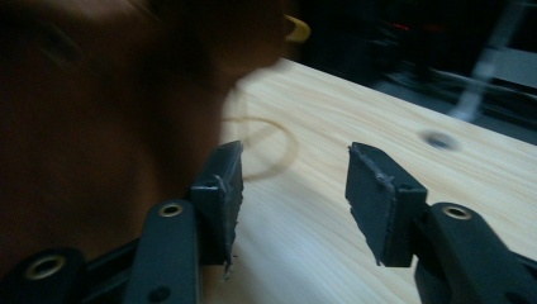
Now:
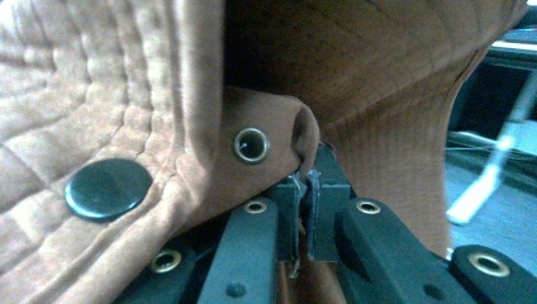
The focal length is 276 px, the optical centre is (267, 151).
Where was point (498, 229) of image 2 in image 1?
hidden
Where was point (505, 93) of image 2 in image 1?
[490, 24]
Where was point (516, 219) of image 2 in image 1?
hidden
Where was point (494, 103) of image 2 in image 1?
[479, 35]
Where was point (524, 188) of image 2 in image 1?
[498, 116]
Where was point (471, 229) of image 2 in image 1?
hidden
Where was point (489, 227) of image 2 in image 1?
hidden
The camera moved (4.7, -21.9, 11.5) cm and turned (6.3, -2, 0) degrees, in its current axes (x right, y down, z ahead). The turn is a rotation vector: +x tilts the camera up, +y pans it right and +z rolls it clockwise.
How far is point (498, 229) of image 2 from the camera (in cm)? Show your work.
In image 1: hidden, so can't triangulate
Depth by eye ≈ 119.3 cm
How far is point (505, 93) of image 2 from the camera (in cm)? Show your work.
In image 1: (490, 24)
Lens distortion: small
With the camera's turn undone = (490, 24) rotated by (-6.3, 2, 0) degrees = (496, 56)
Parallax in y = 56 - 93 = -37 px
Pixels from centre = 56 - 151 = -95 px
Depth = (focal length · move down - pixels from centre · move ahead) / parallax = (276 · (-21.9) - (-95) · 11.5) / (-37) = (-6044.4 - (-1092.5)) / (-37) = -4951.9 / (-37) = 133.8 cm
